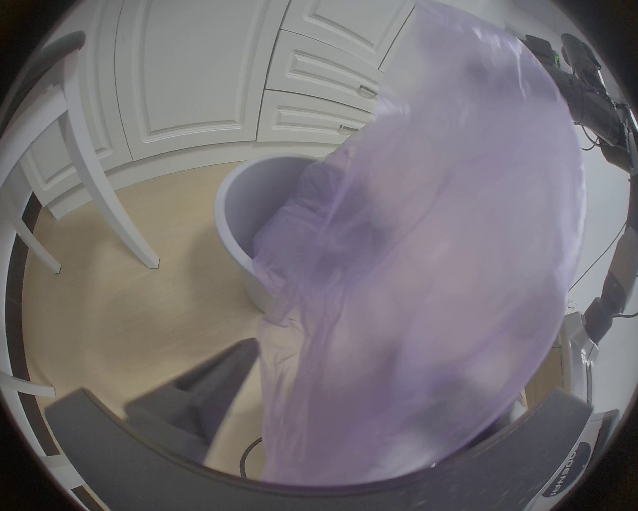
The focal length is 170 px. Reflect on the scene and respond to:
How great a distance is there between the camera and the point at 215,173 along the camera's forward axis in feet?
1.610

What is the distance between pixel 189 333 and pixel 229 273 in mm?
150

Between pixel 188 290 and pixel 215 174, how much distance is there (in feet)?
1.309

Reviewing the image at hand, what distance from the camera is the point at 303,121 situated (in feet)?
1.727

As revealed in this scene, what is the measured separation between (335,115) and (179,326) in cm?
81.7

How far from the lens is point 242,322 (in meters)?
0.314

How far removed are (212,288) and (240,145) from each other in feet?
1.581

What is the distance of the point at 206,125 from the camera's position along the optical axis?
37.1 cm

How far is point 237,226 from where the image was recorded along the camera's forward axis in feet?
0.758

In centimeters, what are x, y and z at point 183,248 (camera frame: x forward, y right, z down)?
(34.0, -31.5, -1.9)

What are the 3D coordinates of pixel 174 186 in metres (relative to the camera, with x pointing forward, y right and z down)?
(0.411, -0.446, -0.217)

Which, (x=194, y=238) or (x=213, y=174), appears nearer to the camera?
(x=194, y=238)

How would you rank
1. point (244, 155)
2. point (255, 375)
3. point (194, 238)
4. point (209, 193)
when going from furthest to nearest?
point (244, 155)
point (209, 193)
point (194, 238)
point (255, 375)

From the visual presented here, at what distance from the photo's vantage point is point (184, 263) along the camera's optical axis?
32.4cm

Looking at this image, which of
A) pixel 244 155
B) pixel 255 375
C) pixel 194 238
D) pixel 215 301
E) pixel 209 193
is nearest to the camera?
pixel 255 375

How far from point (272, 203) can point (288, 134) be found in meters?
0.436

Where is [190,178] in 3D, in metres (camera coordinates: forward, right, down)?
(0.446, -0.415, -0.253)

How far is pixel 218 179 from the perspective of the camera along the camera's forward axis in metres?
0.478

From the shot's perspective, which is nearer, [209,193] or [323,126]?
[209,193]

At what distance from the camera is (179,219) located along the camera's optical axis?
0.369 m

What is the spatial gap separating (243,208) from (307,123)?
52.8cm

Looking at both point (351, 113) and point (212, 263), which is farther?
point (351, 113)

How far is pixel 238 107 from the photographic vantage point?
37.5 centimetres
